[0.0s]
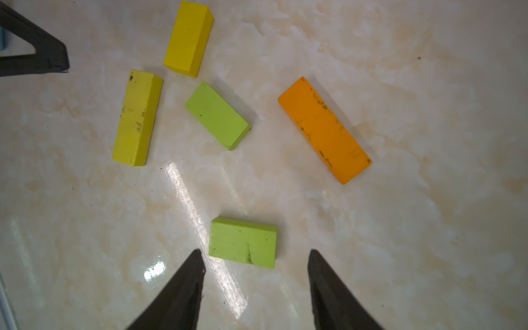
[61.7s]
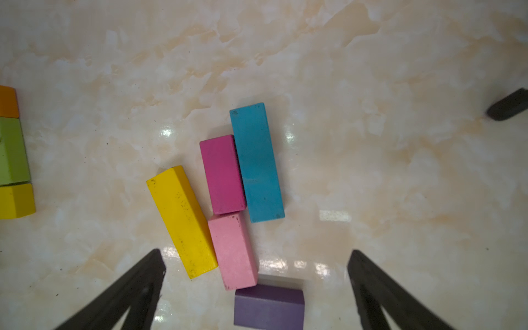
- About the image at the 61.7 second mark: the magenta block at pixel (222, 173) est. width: 0.030m.
